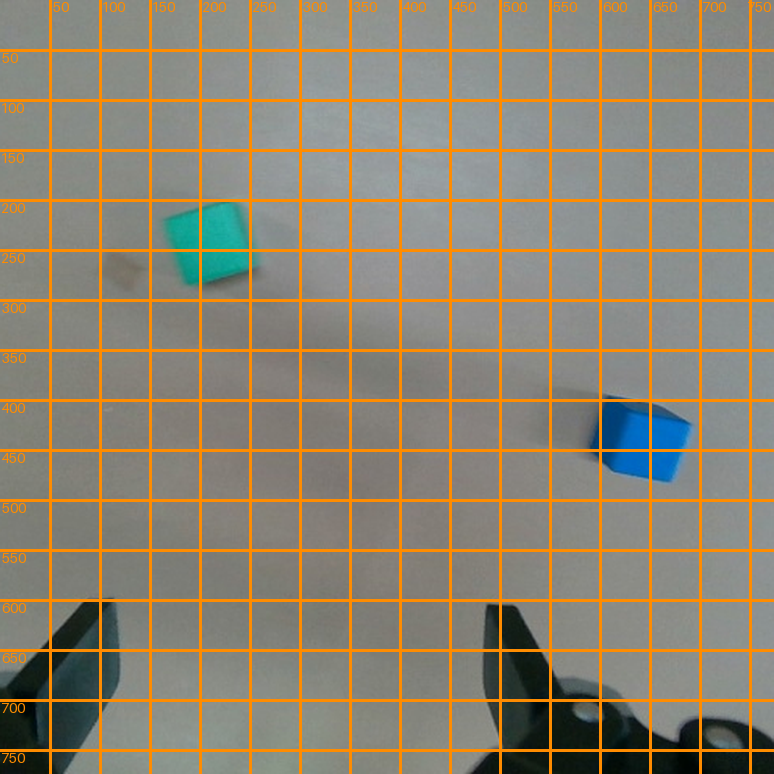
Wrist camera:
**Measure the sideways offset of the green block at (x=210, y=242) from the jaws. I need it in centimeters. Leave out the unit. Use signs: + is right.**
-8.2

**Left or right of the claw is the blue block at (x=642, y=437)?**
right

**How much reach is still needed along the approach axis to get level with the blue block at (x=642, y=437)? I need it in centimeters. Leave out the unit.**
30.1

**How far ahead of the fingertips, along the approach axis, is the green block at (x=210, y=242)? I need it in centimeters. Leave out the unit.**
28.7

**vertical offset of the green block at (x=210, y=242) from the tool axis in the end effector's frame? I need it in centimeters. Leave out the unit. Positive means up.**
+13.0

